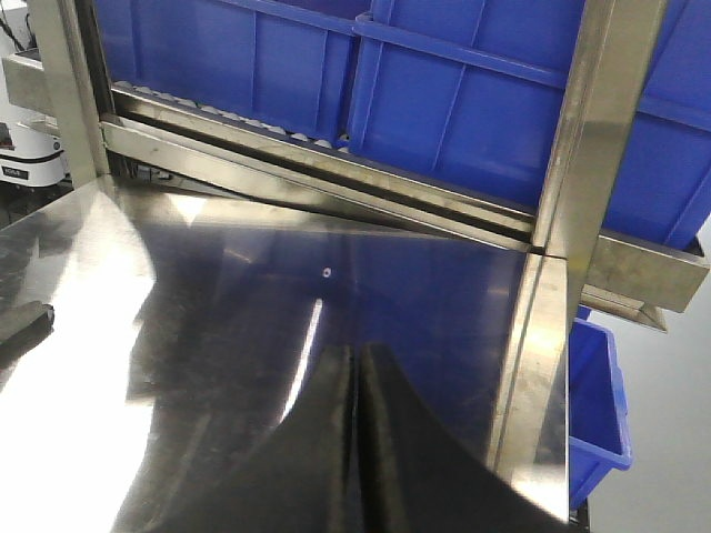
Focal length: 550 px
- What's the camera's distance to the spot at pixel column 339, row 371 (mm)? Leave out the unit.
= 101
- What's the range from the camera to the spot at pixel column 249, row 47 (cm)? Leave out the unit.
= 74.9
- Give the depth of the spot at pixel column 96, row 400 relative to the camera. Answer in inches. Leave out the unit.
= 16.2
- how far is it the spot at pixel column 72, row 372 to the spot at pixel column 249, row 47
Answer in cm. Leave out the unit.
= 49.2
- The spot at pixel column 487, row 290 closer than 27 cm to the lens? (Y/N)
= N
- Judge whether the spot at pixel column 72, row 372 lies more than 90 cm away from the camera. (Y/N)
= N
